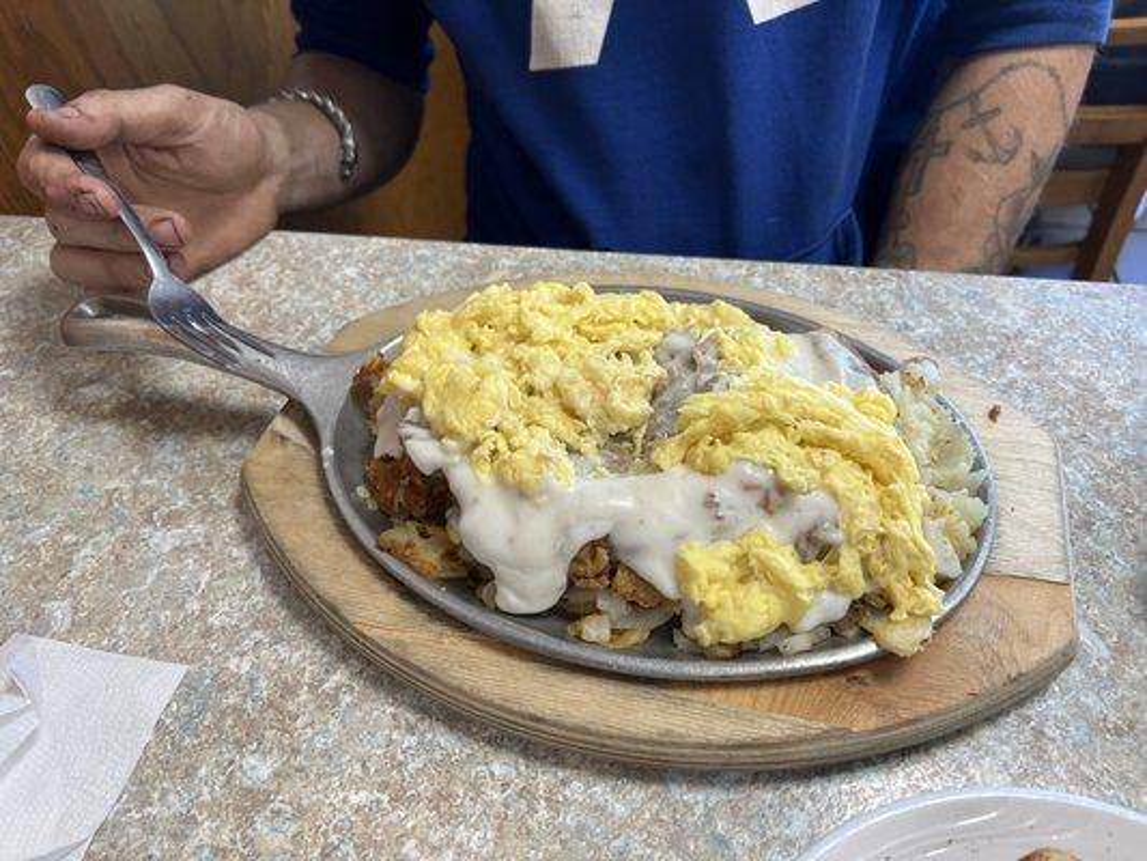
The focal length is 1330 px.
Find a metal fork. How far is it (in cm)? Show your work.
Location: (205, 317)
Edges: (24, 93), (326, 412)
Size in pixels = sqrt((326 - 24)^2 + (412 - 93)^2) = 439 px
True size: about 17.7 cm
Depth = focal length * true size / size in pixels = 1330 * 17.7 / 439 = 53.6 cm
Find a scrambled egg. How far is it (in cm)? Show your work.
Location: (762, 418)
Edges: (418, 319), (935, 560)
Size in pixels = sqrt((935 - 418)^2 + (560 - 319)^2) = 570 px
True size: about 19.7 cm
Depth = focal length * true size / size in pixels = 1330 * 19.7 / 570 = 46.0 cm
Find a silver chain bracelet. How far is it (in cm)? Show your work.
Location: (336, 121)
Edges: (300, 89), (358, 162)
Size in pixels = sqrt((358 - 300)^2 + (162 - 89)^2) = 93 px
True size: about 5.1 cm
Depth = focal length * true size / size in pixels = 1330 * 5.1 / 93 = 72.9 cm
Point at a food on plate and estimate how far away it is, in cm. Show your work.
Location: (668, 472)
Edges: (371, 416), (978, 528)
Size in pixels = sqrt((978 - 371)^2 + (528 - 416)^2) = 617 px
True size: about 21.1 cm
Depth = focal length * true size / size in pixels = 1330 * 21.1 / 617 = 45.5 cm
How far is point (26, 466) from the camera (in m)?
0.537
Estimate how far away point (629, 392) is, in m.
0.477
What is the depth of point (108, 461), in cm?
53.7
